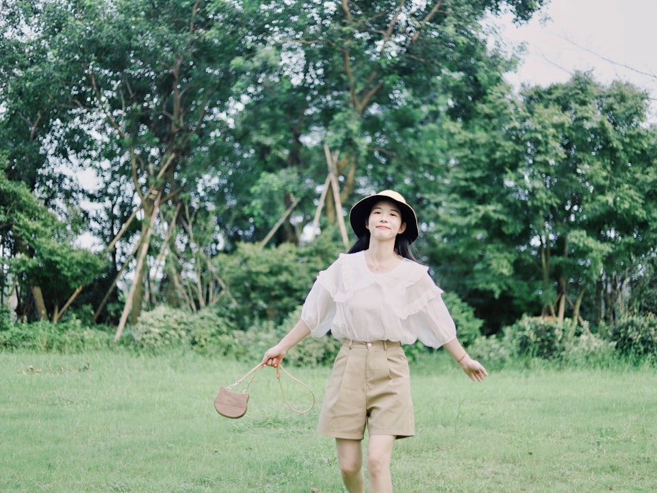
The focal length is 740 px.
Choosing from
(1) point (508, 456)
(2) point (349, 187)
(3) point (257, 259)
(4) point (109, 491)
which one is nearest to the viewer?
(4) point (109, 491)

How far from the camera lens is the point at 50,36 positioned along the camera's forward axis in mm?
11854

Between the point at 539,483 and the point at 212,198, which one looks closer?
the point at 539,483

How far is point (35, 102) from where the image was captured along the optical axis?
39.2 feet

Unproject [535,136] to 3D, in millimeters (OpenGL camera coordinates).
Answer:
(2950, 1565, -10526)

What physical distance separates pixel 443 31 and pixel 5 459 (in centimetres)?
941

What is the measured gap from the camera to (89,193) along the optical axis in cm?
1309

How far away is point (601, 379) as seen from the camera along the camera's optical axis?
8467 millimetres

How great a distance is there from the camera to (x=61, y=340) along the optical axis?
35.0 feet

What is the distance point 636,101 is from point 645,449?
6.96 metres

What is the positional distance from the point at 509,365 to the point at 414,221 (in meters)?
6.66

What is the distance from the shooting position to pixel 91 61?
471 inches

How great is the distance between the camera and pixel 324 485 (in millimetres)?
4482

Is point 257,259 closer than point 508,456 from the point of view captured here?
No

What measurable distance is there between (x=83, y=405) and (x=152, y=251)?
19.5 ft

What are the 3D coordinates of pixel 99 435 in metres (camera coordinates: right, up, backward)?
(-1.75, -1.45, -5.73)

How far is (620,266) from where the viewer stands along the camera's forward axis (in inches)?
436

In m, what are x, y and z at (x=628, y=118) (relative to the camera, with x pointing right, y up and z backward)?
(4.38, 1.87, -10.76)

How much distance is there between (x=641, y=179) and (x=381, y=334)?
8424mm

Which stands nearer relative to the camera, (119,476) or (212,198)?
(119,476)

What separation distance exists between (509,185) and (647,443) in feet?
19.6

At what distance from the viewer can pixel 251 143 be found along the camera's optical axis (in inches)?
525

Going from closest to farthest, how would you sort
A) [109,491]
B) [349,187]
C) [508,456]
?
[109,491]
[508,456]
[349,187]
